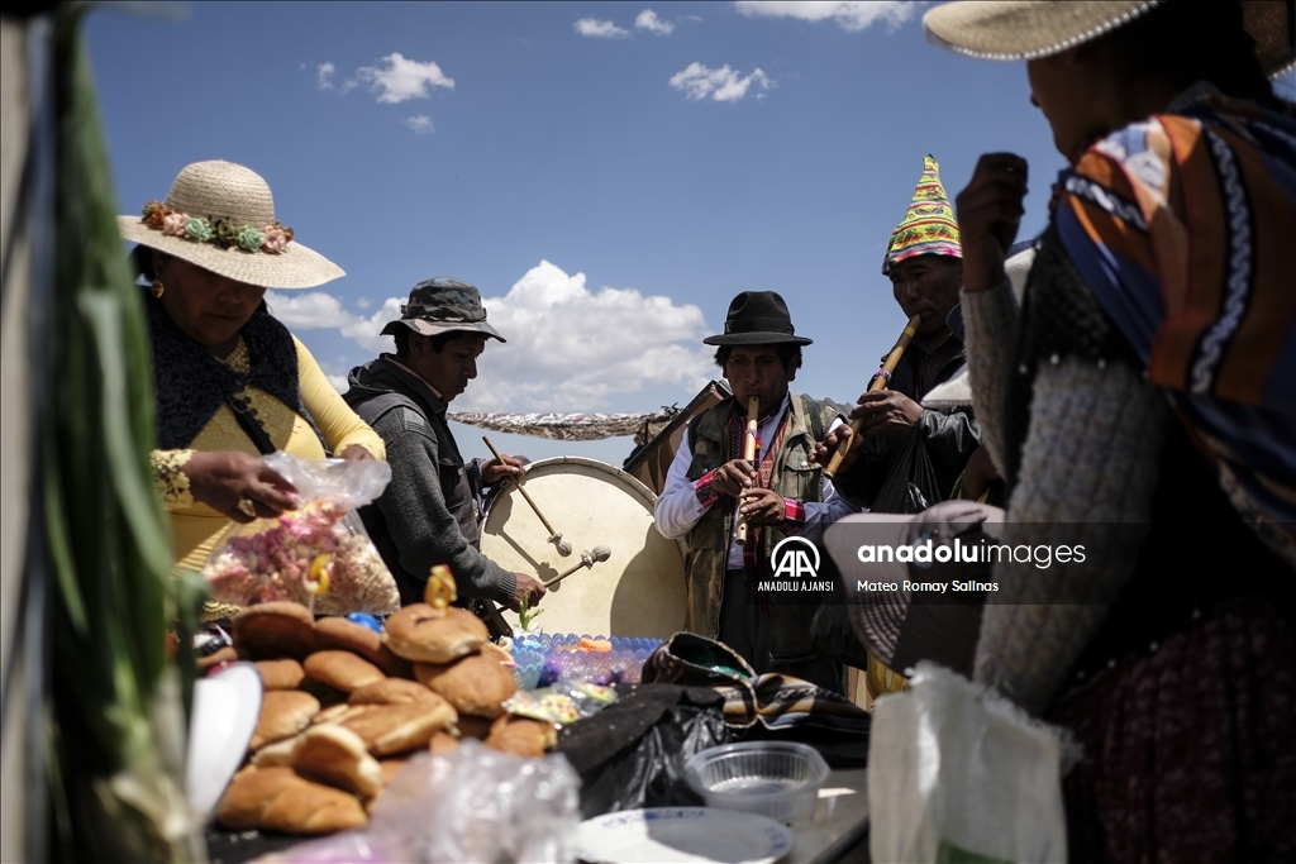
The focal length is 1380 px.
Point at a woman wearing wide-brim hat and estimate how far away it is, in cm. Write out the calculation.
Position in the image: (230, 357)
Edges: (211, 162), (247, 520)
Span in pixels = sqrt((247 - 211)^2 + (520 - 162)^2) = 360 px
Real span ≈ 58.5 cm
Distance from the camera = focal length * real span / span in pixels = 1380 * 58.5 / 360 = 224.2 cm
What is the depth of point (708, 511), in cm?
383.4
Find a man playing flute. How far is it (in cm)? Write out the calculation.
Position in the image: (753, 493)
Edges: (753, 291), (753, 664)
Span in pixels = 664 - 291 = 373 px
Real span ≈ 100.9 cm
Distance from the camera = focal length * real span / span in pixels = 1380 * 100.9 / 373 = 373.3 cm
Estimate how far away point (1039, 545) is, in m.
1.463
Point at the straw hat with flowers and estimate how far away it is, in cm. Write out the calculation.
Position in the image: (228, 228)
Edges: (151, 203), (342, 275)
Span in pixels = sqrt((342 - 151)^2 + (275 - 203)^2) = 204 px
Real span ≈ 34.0 cm
Distance from the camera = focal length * real span / span in pixels = 1380 * 34.0 / 204 = 230.0 cm
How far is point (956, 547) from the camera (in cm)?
182.1
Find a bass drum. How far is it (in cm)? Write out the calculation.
Position in the image: (587, 526)
Edges: (506, 485), (681, 628)
Span in pixels = sqrt((681 - 506)^2 + (628 - 485)^2) = 226 px
Real span ≈ 70.1 cm
Distance from the camera = focal length * real span / span in pixels = 1380 * 70.1 / 226 = 428.0 cm
